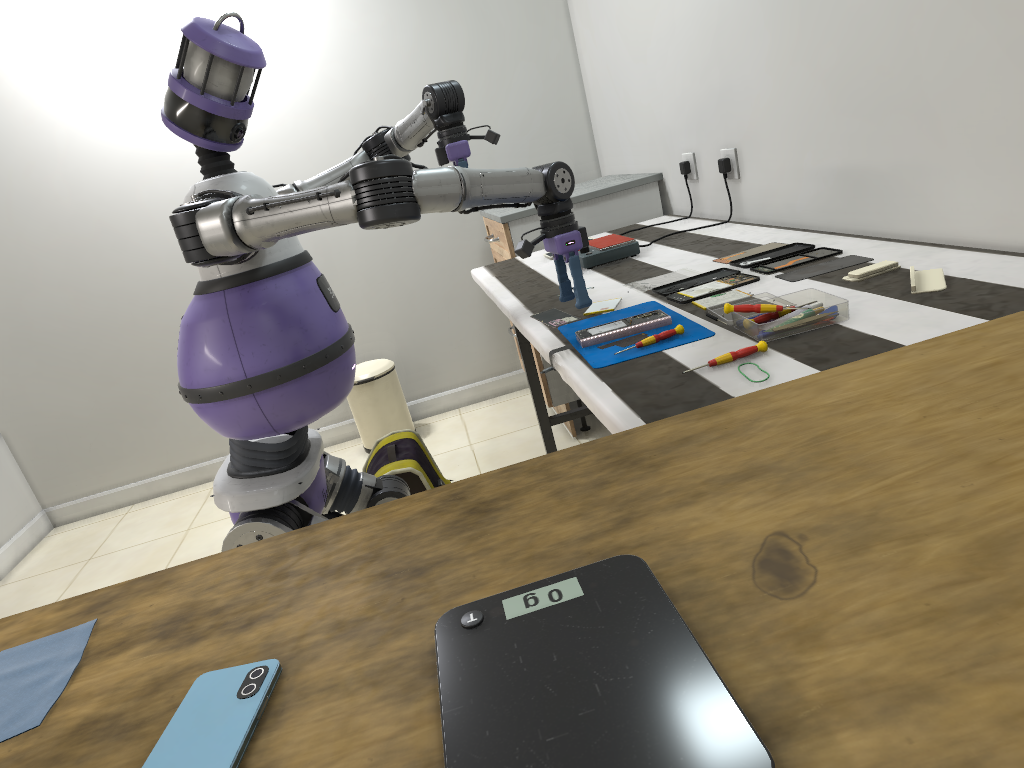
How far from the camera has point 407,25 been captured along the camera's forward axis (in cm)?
274.8

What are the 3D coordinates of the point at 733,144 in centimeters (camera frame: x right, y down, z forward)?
(60.8, -65.7, 180.9)

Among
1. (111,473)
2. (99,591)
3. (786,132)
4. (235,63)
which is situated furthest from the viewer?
(111,473)

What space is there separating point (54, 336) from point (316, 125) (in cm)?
146.8

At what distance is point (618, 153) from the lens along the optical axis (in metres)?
2.743

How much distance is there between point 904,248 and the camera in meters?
1.209

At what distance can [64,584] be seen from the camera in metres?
2.510

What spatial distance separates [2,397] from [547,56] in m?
2.828

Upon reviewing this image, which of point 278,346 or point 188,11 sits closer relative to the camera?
point 278,346

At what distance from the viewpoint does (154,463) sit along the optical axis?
310.2cm

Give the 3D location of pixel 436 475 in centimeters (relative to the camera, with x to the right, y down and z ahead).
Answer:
(-27.4, 33.2, 239.1)

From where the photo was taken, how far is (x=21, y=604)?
244.2 centimetres

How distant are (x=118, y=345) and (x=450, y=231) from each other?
1561mm

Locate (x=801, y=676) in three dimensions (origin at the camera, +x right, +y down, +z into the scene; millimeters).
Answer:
(174, 176, 397)

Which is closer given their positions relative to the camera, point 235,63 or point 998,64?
point 998,64

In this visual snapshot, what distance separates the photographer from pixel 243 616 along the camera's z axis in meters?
0.609

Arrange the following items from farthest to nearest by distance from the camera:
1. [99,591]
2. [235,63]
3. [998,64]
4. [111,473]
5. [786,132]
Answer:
[111,473]
[786,132]
[235,63]
[998,64]
[99,591]

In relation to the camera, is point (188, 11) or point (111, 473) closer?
point (188, 11)

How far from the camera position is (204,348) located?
1228mm

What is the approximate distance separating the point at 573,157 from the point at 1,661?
2.815m

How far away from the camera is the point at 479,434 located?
287.4 centimetres

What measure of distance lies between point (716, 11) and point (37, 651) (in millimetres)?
1895

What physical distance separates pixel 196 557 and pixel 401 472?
96.7cm
